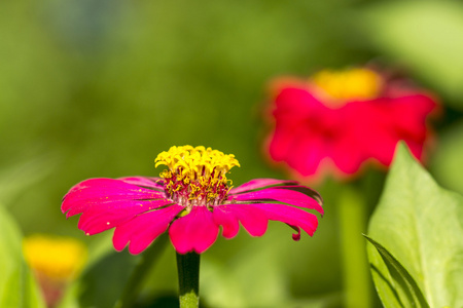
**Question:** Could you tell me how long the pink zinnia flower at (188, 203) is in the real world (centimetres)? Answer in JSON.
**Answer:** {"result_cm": 5.6}

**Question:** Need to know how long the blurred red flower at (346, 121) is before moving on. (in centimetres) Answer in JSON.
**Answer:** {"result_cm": 5.7}

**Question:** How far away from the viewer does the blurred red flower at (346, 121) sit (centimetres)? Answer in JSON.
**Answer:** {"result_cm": 33.6}

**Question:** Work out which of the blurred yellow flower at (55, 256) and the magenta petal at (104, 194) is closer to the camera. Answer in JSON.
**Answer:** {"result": "magenta petal"}

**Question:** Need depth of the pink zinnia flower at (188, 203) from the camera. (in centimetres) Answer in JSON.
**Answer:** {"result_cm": 21.7}

